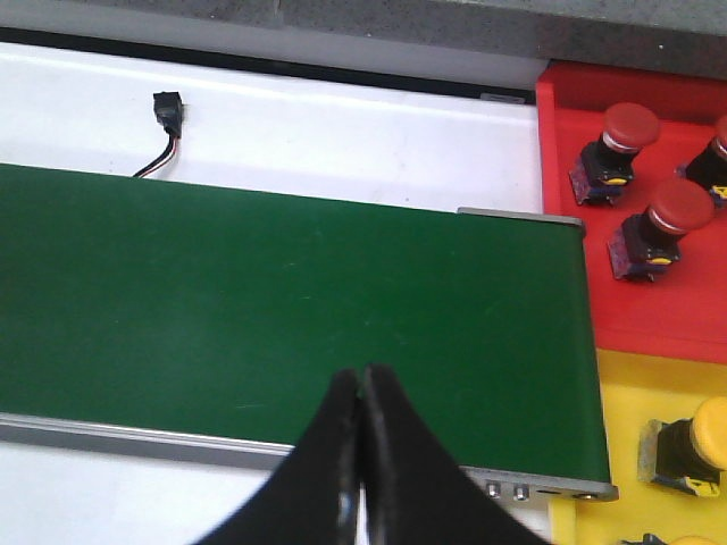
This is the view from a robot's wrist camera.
1. Would shifting the gripper to the right, as the camera sees it, shrink its sideways misalignment with the red button @ 629,124?
yes
2. To move the yellow tray @ 644,388 away from the middle of the image, do I slide it left or right?
right
